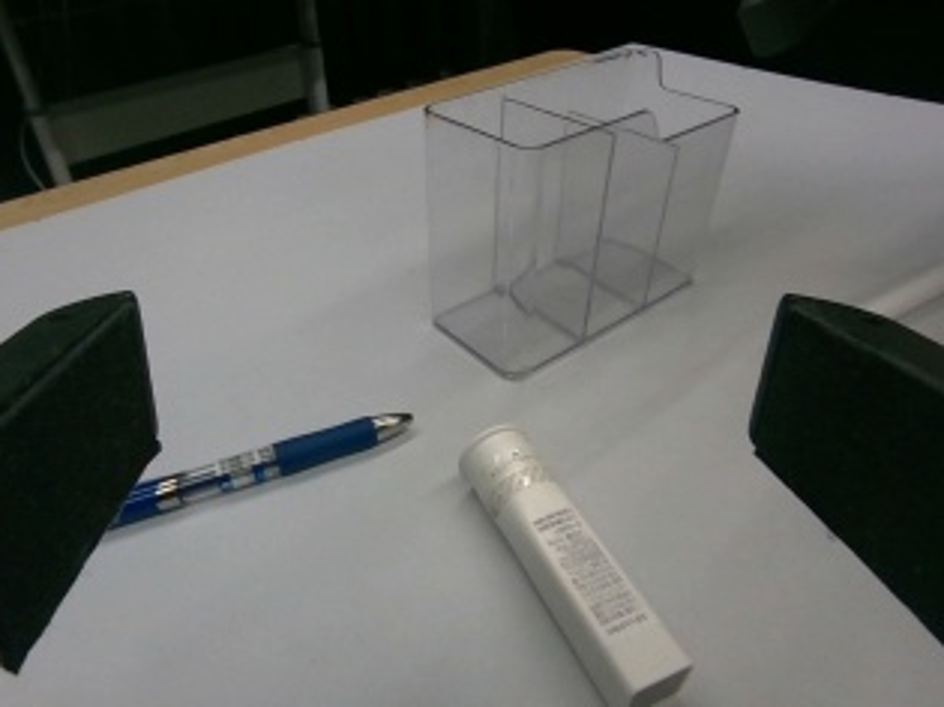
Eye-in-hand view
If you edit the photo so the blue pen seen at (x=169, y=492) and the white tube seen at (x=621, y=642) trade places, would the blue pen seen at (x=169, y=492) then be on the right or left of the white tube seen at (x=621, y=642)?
right
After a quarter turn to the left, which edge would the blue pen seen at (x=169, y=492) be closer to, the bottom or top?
bottom
